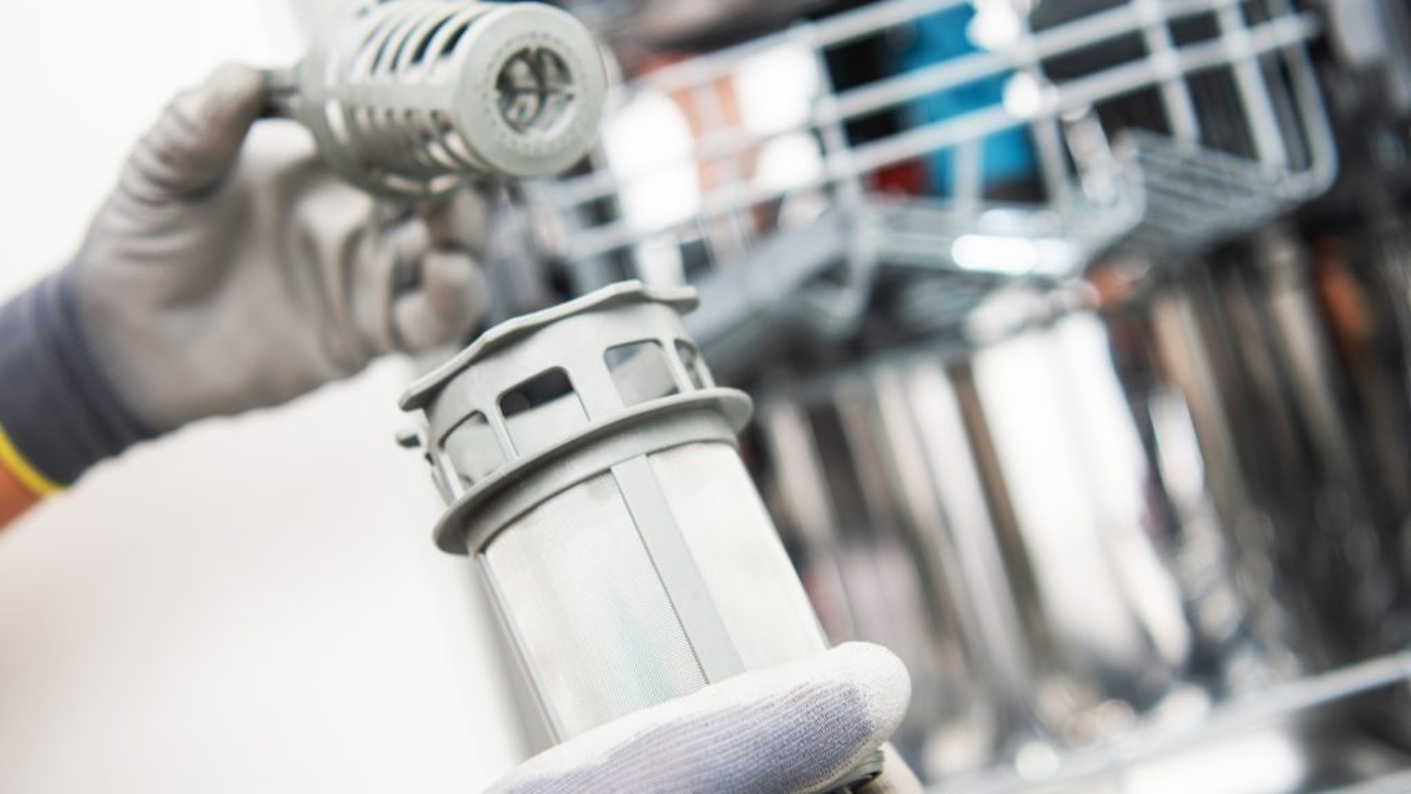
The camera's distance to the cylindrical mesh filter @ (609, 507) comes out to 16.3 inches.
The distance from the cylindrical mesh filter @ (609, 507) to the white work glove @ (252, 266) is 9.3 inches.
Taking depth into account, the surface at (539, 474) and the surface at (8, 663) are 13.1 inches apart.
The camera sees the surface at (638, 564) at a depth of 16.3 inches.
